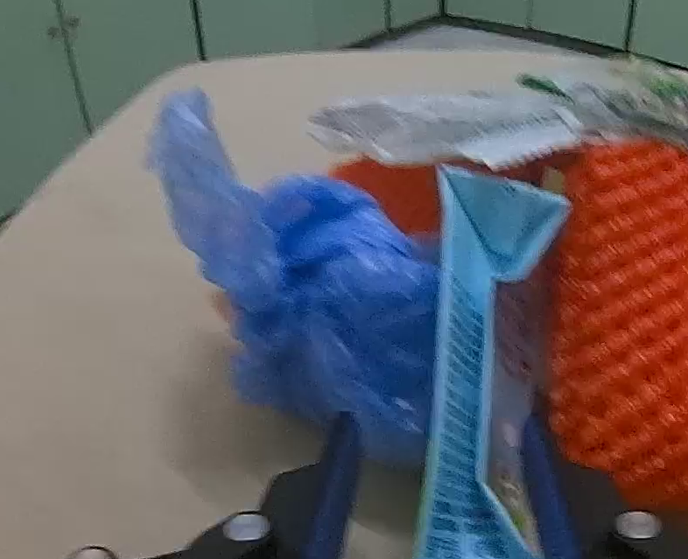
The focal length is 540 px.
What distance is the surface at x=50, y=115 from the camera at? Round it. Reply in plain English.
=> Its depth is about 1.24 metres.
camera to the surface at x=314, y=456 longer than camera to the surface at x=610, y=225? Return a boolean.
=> True
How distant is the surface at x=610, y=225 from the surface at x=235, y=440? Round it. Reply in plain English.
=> Around 0.13 metres, point to point.
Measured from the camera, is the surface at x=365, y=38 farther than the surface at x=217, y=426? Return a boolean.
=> True
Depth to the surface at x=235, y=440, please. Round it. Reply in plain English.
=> Close to 0.17 metres.
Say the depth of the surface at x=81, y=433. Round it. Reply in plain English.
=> Looks like 0.18 metres.
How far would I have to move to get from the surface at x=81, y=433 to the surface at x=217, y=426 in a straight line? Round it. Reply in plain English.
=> I'd say 0.06 metres.
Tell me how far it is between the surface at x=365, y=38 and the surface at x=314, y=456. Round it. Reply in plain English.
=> Just about 2.09 metres.
